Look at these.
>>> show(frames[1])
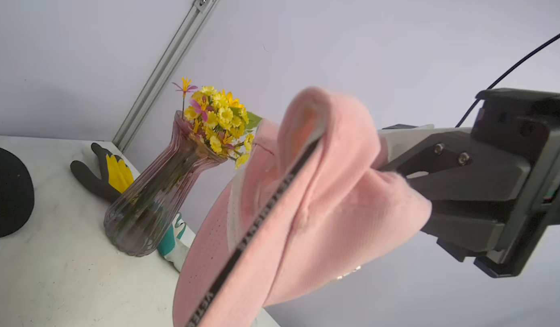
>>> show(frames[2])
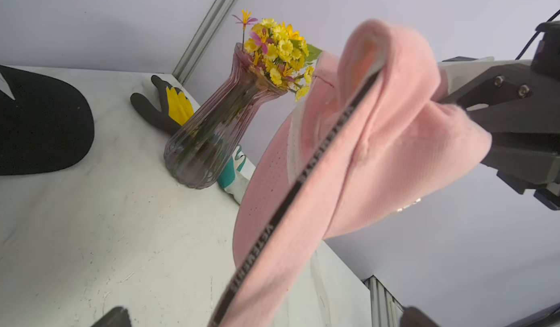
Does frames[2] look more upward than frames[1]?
no
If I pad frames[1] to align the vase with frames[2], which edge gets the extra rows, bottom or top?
bottom
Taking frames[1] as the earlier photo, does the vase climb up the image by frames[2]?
yes
